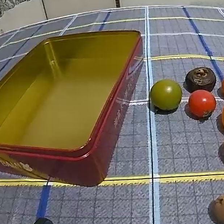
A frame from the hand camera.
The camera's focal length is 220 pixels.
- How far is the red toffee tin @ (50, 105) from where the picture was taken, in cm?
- 30.0 centimeters
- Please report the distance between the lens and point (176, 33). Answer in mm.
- 423 millimeters
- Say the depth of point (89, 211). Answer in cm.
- 17.7 centimeters
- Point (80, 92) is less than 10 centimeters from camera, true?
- no
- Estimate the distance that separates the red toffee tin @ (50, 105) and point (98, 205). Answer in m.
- 0.167 meters
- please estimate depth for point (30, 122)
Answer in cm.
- 28.1 centimeters
